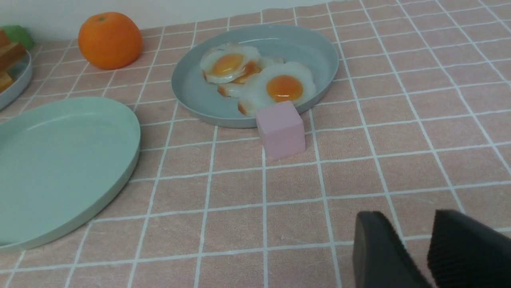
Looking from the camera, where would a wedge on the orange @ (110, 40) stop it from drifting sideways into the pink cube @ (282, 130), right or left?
right

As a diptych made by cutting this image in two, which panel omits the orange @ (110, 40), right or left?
right

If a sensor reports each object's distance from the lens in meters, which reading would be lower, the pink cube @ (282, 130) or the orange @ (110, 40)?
the pink cube

